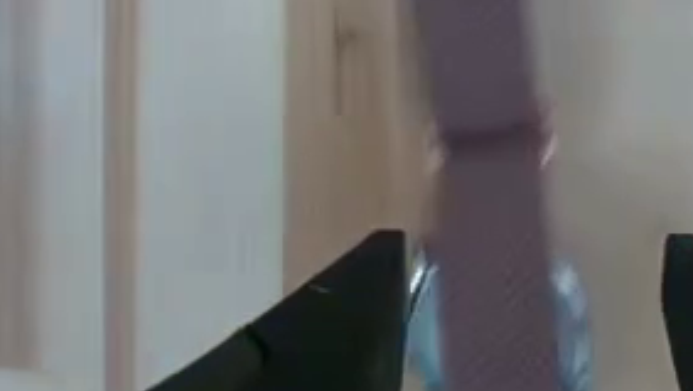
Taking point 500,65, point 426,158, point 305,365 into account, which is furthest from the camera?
point 426,158

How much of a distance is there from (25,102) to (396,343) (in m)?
0.138

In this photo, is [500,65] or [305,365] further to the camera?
[500,65]

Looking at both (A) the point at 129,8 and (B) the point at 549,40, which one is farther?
(A) the point at 129,8

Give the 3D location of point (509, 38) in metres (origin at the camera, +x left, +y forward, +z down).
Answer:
(-0.032, 0.154, -0.031)

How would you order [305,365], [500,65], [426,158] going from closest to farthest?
[305,365] → [500,65] → [426,158]

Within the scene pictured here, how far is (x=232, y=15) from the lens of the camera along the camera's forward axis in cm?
18.6

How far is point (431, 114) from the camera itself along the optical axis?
0.163 meters

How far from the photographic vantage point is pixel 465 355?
14.7 cm

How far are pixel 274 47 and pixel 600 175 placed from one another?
0.078 meters

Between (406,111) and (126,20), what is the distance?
0.230ft

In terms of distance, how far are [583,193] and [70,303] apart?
4.86 inches

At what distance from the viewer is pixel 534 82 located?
0.155 m

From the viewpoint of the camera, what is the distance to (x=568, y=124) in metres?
0.167

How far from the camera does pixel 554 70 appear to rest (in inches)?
6.58

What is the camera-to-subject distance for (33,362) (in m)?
0.207

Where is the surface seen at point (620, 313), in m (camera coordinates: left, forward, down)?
(-0.059, 0.168, 0.025)

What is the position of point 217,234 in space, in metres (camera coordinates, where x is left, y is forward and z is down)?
(0.029, 0.191, 0.009)

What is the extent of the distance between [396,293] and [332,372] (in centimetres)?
2.5

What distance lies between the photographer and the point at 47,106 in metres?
0.200

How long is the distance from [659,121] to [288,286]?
9.0 centimetres

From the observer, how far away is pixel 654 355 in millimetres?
167

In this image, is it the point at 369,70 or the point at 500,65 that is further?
the point at 369,70
